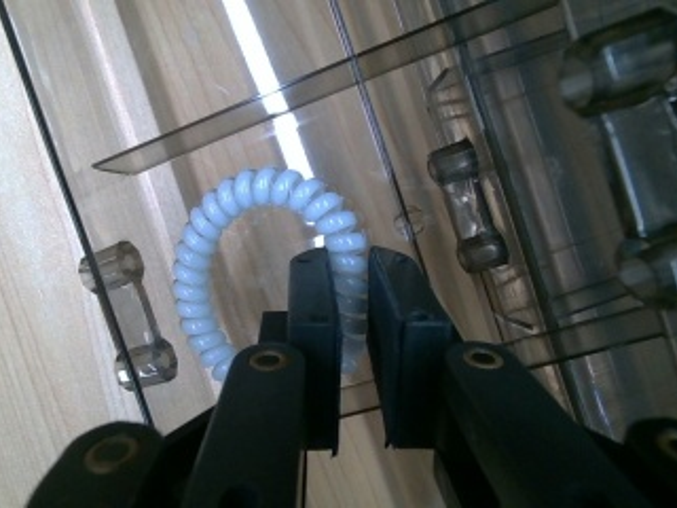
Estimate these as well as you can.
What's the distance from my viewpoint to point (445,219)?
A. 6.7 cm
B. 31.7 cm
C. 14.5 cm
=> C. 14.5 cm
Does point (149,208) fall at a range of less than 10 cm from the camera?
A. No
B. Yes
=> A. No
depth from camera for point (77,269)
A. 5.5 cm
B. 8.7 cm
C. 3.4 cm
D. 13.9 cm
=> D. 13.9 cm
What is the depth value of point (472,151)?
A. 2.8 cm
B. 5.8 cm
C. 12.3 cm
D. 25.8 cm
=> C. 12.3 cm
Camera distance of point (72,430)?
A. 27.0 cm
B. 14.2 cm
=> B. 14.2 cm
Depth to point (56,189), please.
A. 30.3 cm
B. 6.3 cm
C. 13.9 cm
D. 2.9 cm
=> C. 13.9 cm
